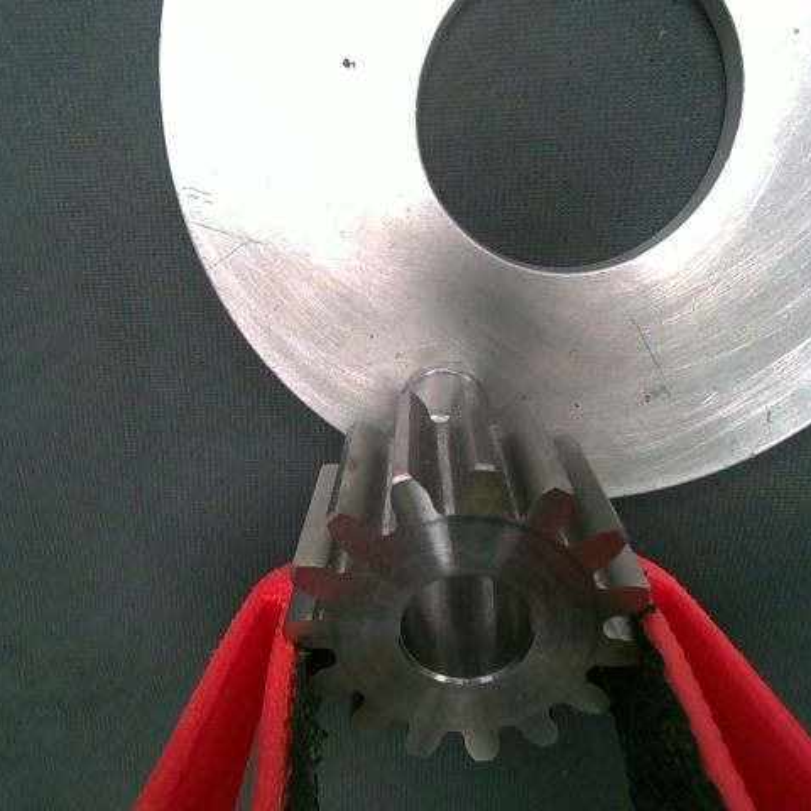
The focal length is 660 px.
> Looking at the picture, what's the actual width of the gear? In centimeters, please. Roughly is fine. Say it as you would aloud.
five centimetres
> Where along the depth axis is the gear, counting from the camera? In centimeters, please. Roughly is fine. Say it as you would aloud.
seven centimetres
